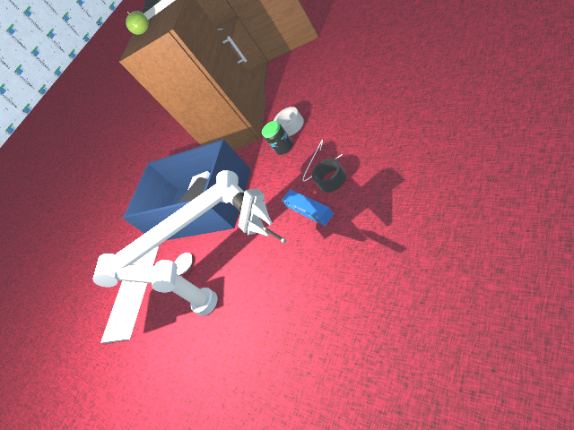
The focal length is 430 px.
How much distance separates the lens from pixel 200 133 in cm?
165.9

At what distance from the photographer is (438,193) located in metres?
1.11

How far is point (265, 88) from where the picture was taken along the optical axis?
187.3cm

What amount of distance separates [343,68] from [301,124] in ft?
0.95

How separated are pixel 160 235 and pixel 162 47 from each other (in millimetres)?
634

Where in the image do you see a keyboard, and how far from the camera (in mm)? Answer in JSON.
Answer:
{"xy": [127, 305], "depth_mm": 1493}

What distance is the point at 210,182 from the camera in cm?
138.2

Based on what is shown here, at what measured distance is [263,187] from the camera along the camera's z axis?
149.6cm

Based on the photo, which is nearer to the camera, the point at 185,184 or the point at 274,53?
the point at 185,184

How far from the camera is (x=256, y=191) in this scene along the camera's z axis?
3.598ft

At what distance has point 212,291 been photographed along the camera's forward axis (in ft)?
4.26

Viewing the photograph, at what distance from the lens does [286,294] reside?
1.18 metres

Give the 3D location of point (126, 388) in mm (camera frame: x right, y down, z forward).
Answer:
(-482, 522, 1295)

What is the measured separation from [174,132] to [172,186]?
1.480 feet

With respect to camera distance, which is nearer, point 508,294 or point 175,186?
point 508,294

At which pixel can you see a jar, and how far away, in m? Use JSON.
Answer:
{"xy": [277, 138], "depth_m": 1.479}

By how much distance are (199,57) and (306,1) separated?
0.98m

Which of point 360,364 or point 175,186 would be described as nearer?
point 360,364

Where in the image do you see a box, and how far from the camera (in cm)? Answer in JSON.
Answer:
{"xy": [308, 207], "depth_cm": 127.1}

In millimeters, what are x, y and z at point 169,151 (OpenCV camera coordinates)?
(-549, -294, 2003)
